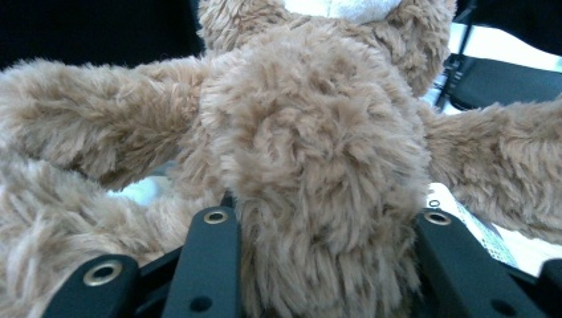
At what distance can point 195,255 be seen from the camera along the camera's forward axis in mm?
61

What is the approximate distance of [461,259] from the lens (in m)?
0.060

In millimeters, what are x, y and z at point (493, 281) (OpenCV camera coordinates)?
(40, 23, 54)

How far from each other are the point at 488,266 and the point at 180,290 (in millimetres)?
61

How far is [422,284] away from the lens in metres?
0.069

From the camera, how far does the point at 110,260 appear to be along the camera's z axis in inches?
2.40

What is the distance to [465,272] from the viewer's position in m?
0.056

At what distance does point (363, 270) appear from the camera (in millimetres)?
70

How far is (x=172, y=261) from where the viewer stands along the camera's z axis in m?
0.069

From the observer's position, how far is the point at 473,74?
987mm

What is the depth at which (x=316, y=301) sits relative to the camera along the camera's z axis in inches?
2.72

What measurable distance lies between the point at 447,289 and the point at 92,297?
67mm

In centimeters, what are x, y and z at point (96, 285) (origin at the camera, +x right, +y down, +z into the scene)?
(-3.5, 2.4, 5.5)

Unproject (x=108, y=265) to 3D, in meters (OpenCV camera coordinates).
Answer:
(-0.036, 0.022, 0.060)
